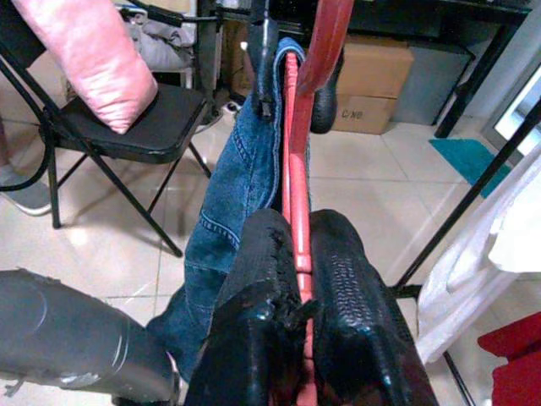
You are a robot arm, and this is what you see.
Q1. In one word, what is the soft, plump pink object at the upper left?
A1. Cushion

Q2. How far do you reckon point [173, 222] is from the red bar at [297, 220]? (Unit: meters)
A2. Roughly 1.09 m.

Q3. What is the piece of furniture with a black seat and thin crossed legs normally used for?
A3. It is normally used for sitting.

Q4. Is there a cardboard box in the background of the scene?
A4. Yes, there is a cardboard box in the background.

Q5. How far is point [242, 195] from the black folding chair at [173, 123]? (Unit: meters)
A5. 0.78 m or so.

